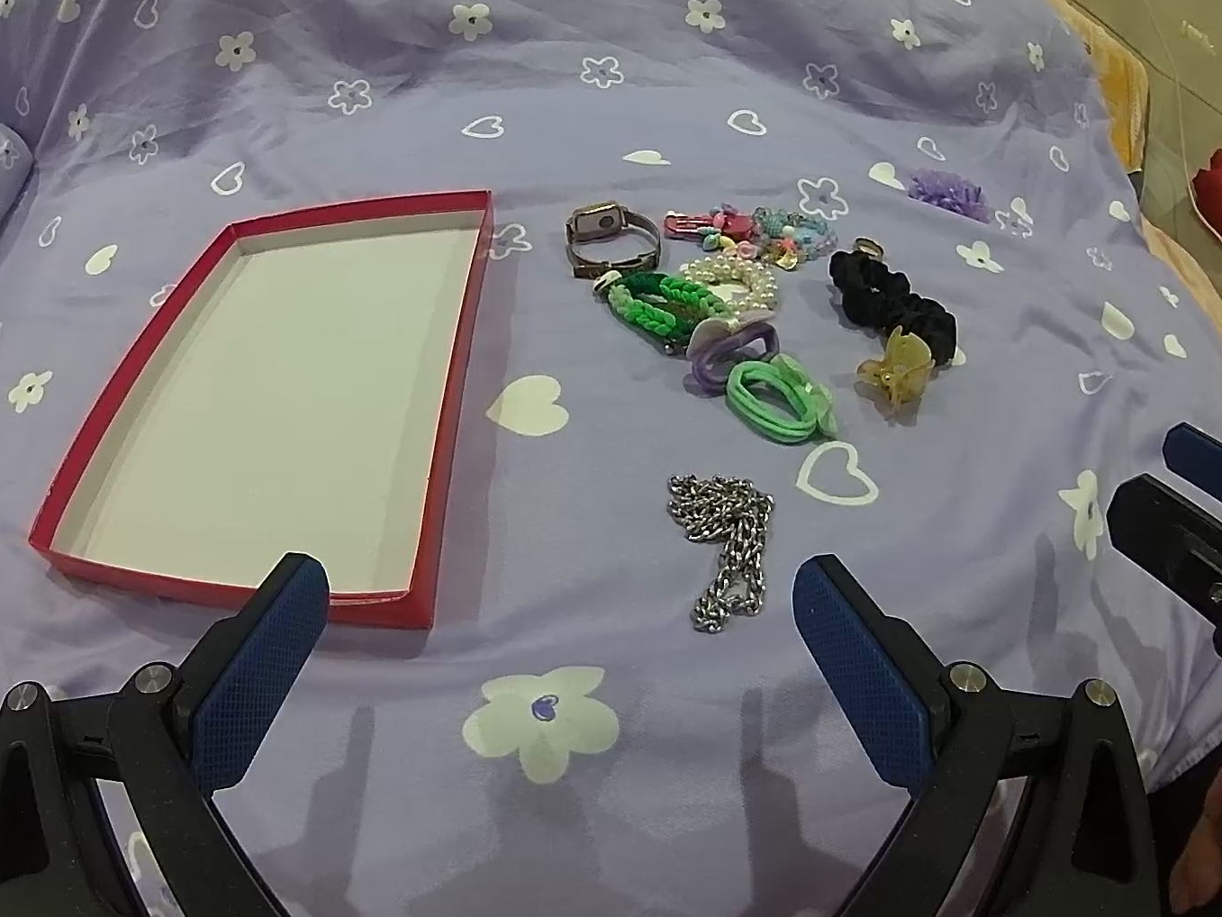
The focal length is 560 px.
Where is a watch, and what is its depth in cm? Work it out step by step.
Position in the image: (604, 221)
Edges: (566, 245), (658, 231)
Size in pixels = √((658 − 566)² + (245 − 231)²) = 93 px
Physical size ≈ 6.2 cm
Depth = focal length × physical size ÷ size in pixels = 560 × 6.2 ÷ 93 = 37.3 cm
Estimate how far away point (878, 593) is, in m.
0.165
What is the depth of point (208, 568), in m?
0.199
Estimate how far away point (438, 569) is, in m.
0.194
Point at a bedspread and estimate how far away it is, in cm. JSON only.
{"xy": [254, 17], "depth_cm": 38.9}
